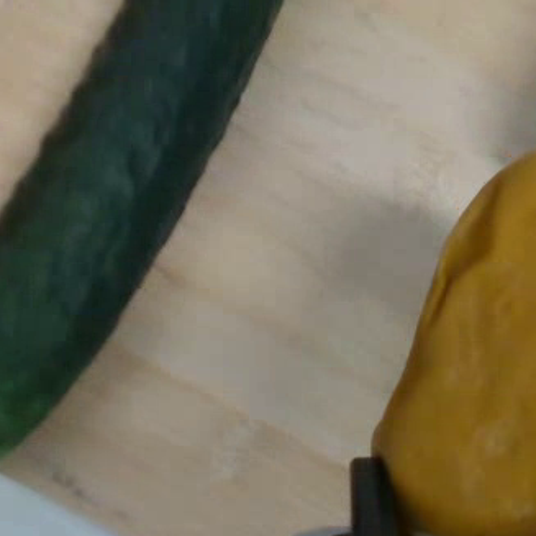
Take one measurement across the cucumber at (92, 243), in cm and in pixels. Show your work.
Actual span: about 3.7 cm
Edges: (11, 195), (145, 275)
Span in pixels = sqrt((145 - 11)^2 + (275 - 195)^2) = 156 px
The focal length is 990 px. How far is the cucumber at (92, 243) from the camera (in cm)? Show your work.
Distance from the camera = focal length * actual span / span in pixels = 990 * 3.7 / 156 = 23.5 cm
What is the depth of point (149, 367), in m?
0.276
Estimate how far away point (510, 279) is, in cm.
17.5
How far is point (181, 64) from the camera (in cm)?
24.6
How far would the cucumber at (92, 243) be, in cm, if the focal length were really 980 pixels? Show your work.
Distance from the camera = focal length * actual span / span in pixels = 980 * 3.7 / 156 = 23.2 cm
